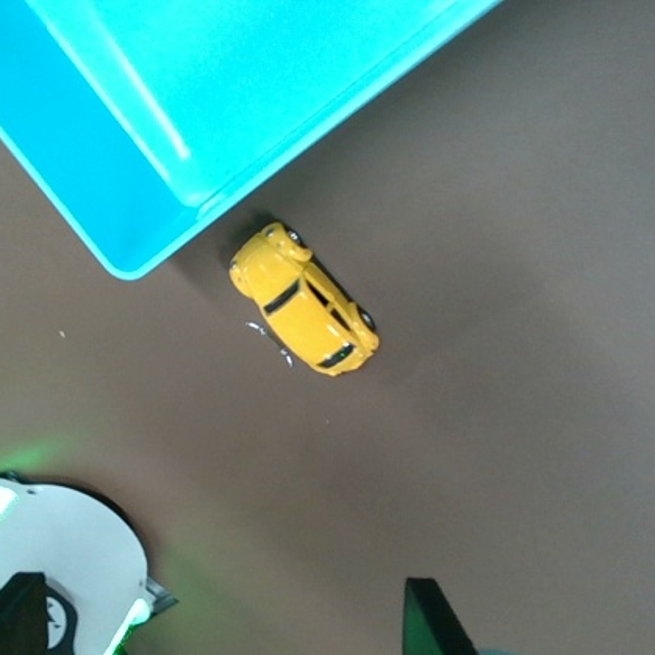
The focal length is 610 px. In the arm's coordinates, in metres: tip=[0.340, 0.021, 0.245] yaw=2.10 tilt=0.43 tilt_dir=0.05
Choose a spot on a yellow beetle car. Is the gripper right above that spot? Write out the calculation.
Yellow beetle car: pixel (313, 316)
Going straight down, the gripper lands at: (323, 319)
Offset right in the image: about -0.006 m
Offset up in the image: about 0.002 m
Image right, in the arm's axes = (cos(yaw), sin(yaw)) = (cos(2.10), sin(2.10)) = (-0.505, 0.863)
Image up, in the arm's axes = (-sin(yaw), cos(yaw)) = (-0.863, -0.505)
Move = offset right * image right + offset up * image up = -0.006 * (-0.505, 0.863) + 0.002 * (-0.863, -0.505) = (0.001, -0.006) m
Target = tip + move = (0.340, 0.021) + (0.001, -0.006) = (0.341, 0.015) m
Distance to move = sqrt(0.001^2 + (-0.006)^2) = 0.006 m
Lined up (within 0.02 m)? 0.006 < 0.02, so yes
